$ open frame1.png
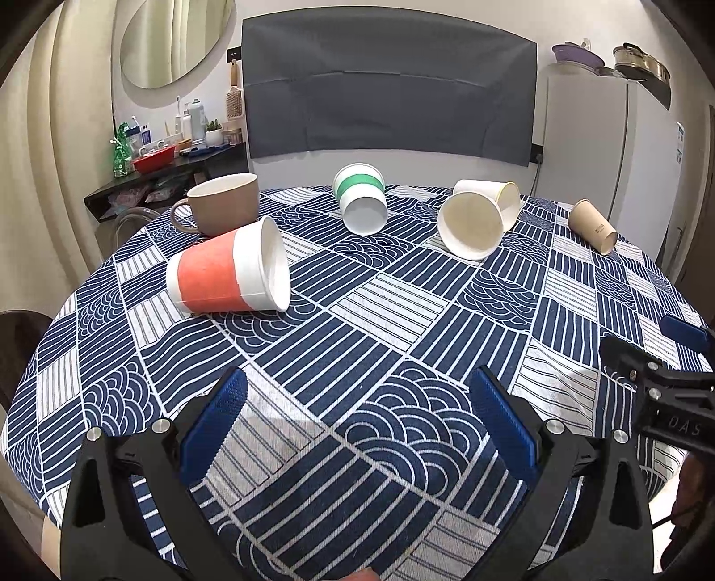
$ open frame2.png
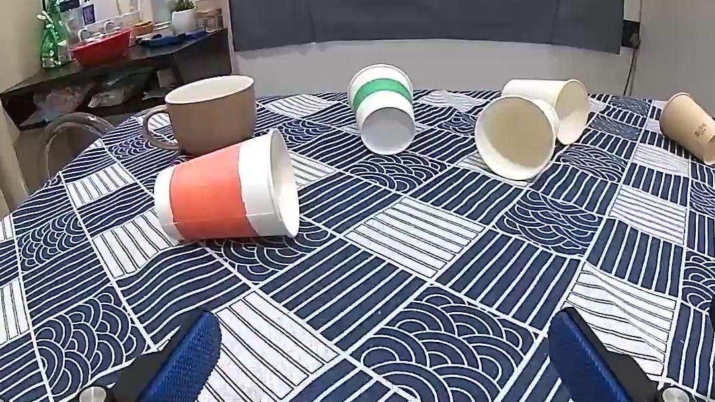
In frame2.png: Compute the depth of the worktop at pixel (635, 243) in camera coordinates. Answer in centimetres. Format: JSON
{"value_cm": 26}
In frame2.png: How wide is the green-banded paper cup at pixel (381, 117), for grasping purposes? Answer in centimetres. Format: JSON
{"value_cm": 6}
